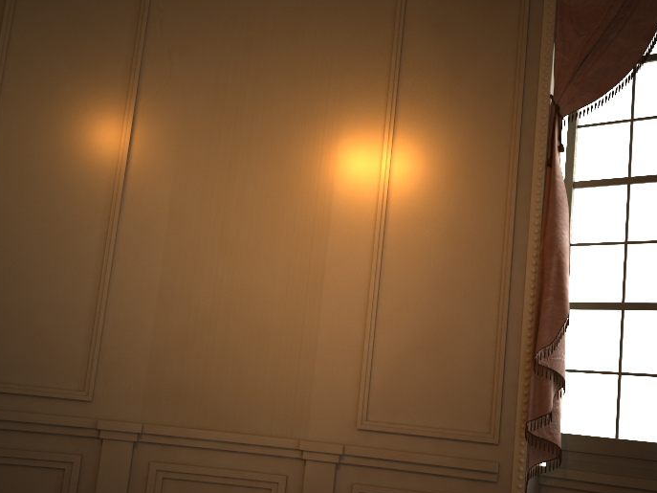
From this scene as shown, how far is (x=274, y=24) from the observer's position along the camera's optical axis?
4.66 metres

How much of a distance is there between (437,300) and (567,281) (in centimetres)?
65

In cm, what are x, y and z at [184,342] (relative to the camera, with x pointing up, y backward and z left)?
(-49, -432, 74)

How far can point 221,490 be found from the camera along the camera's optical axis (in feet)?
13.7

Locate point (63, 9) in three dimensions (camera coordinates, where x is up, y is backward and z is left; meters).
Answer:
(1.24, -4.49, 1.39)

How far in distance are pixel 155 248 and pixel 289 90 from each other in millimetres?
1104

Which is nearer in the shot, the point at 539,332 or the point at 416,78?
the point at 539,332

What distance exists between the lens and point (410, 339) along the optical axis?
420 cm

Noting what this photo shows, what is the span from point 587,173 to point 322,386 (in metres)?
1.72

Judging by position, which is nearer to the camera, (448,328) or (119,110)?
(448,328)

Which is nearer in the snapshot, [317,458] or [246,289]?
[317,458]

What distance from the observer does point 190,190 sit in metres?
4.46

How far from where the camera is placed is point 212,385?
4.29 meters

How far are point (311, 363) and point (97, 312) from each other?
1.11m

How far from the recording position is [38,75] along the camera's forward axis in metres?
4.40

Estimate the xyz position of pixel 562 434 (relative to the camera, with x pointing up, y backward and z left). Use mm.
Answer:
(-905, -4058, -1131)

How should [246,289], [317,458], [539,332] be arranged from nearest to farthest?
[539,332]
[317,458]
[246,289]

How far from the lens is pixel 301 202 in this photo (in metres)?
4.45

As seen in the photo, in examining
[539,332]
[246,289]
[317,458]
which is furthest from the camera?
[246,289]

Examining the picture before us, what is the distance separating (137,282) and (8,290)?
623 mm

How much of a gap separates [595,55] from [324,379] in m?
2.07

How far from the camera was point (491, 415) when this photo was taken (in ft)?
13.1

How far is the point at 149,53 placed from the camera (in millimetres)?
4566
